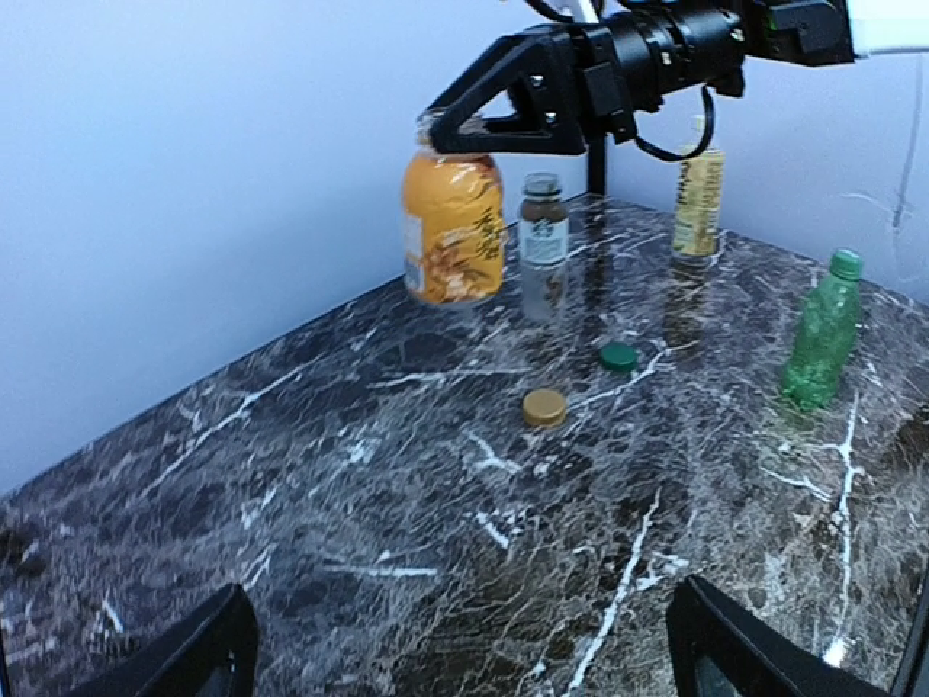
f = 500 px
1. Someone told to hand over the left one of the tan-gold cap @ (543, 405) and the green plastic bottle @ (831, 320), as seen in this photo, gives the tan-gold cap @ (543, 405). Was that wrong?
no
2. If the green plastic bottle @ (831, 320) rolls and bumps the tan-gold cap @ (543, 405), does the tan-gold cap @ (543, 405) get pushed right or left as the camera sees it?
left
3. Turning the camera which way, left or right, would succeed in moving the dark green cap @ (617, 356) toward the centre of the frame?
right
4. Drag the dark green cap @ (617, 356) horizontally toward the nearest side edge of the frame. Which of its sides is at the back, left or right?
left
